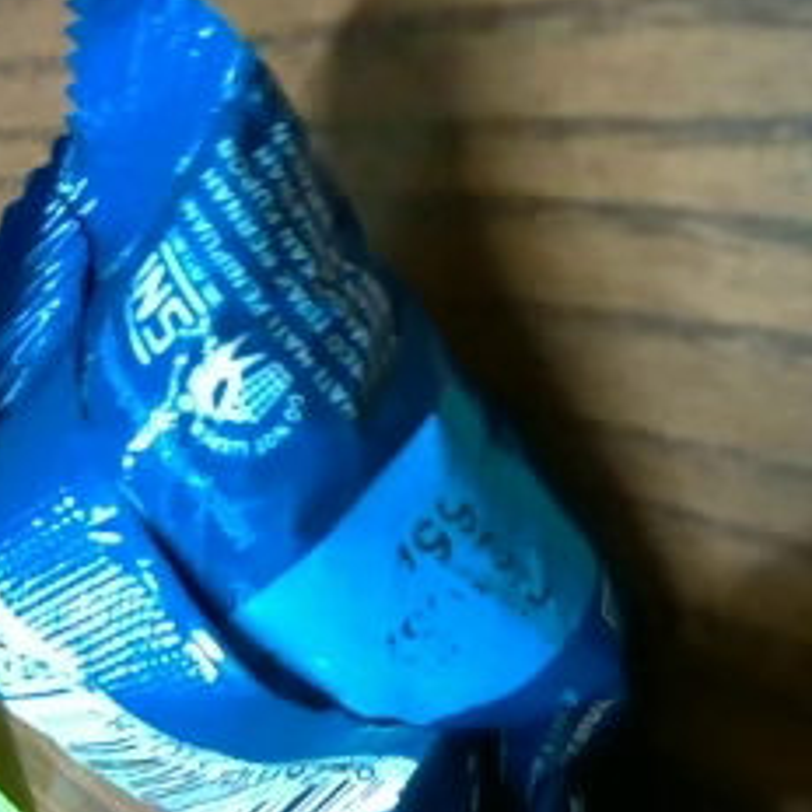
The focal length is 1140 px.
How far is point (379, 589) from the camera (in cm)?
7.5
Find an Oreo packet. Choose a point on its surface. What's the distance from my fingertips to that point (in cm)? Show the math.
Where the fingertips would meet: pixel (523, 789), depth: about 9.5 cm
Oreo packet: pixel (166, 481), depth: about 7.0 cm
Ahead = object depth - fingertip depth = 7.0 - 9.5 = -2.5 cm
Right of the fingertips: about -2.2 cm
Down from the fingertips: about -2.8 cm
Straight-line distance = sqrt(ahead^2 + right^2 + down^2) = sqrt((-2.5)^2 + (-2.2)^2 + (-2.8)^2) = 4.4 cm
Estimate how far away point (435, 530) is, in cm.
7.6
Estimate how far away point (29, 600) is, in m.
0.076
